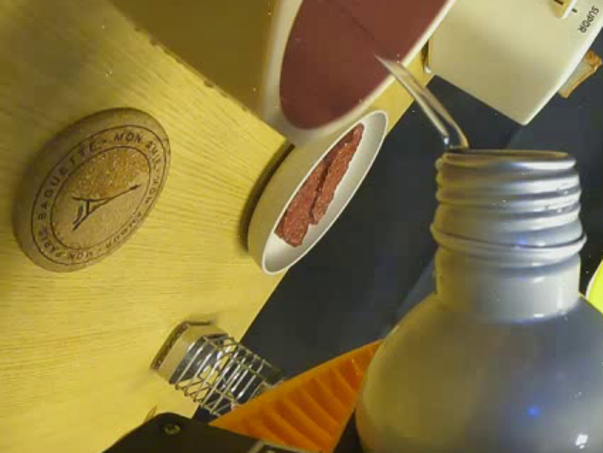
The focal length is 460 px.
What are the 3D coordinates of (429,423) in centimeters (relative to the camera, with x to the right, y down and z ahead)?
(2.0, 4.4, 8.1)

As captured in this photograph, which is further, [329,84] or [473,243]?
[329,84]

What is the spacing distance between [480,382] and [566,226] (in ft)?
0.125

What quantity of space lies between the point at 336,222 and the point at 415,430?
628mm

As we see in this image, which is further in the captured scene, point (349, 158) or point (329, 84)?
point (349, 158)

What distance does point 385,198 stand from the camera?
2.280 ft

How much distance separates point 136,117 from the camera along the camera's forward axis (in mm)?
179

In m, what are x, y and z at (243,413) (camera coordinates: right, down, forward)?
(-0.019, 0.052, 0.107)

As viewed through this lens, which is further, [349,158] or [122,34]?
[349,158]

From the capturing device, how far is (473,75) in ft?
1.478

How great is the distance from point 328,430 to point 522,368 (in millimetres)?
49

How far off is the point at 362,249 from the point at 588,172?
1.307 ft

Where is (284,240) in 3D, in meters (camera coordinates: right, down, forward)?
(-0.015, 0.014, 0.396)

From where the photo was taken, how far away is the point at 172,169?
0.233 m

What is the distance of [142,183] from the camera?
0.207 m

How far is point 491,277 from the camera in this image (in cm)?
8.0

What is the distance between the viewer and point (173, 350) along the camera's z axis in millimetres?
366

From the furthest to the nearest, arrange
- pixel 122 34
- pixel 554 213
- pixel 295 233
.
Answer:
pixel 295 233, pixel 122 34, pixel 554 213

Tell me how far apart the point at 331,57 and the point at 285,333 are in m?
0.663

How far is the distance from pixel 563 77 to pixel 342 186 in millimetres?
242

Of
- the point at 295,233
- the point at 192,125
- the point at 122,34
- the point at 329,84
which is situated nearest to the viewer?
the point at 329,84

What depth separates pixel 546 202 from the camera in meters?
0.074

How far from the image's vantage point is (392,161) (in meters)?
0.692
